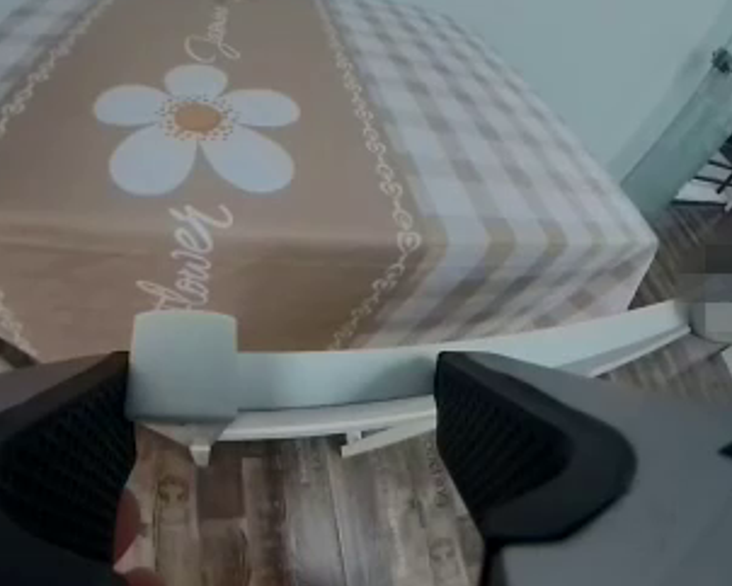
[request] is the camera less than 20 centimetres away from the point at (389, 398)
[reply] Yep
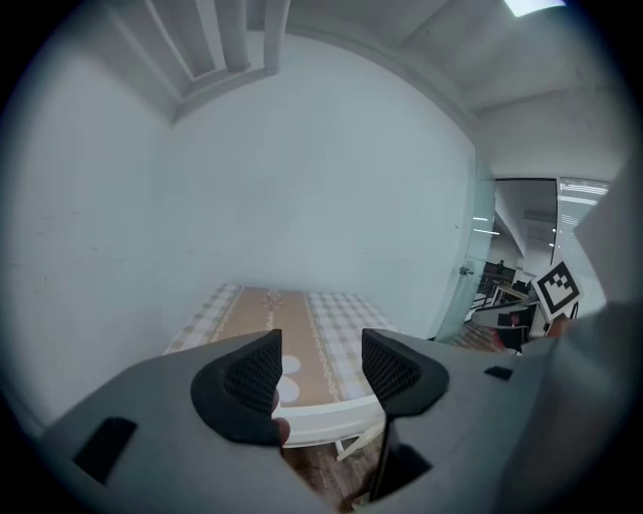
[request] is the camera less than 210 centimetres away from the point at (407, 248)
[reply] Yep
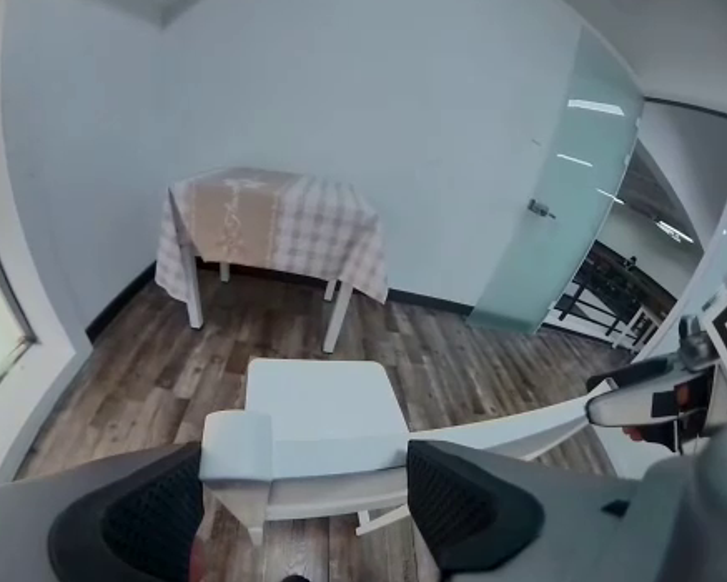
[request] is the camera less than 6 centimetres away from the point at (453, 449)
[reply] Nope
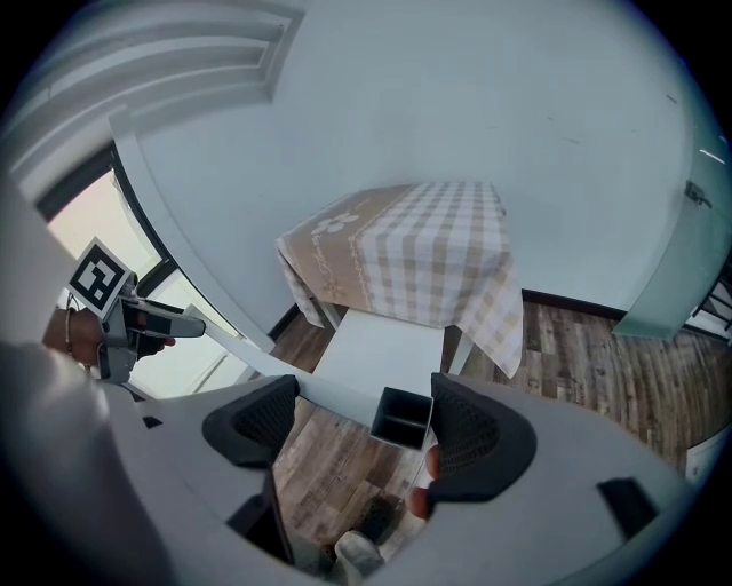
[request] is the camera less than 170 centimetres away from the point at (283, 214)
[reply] Yep
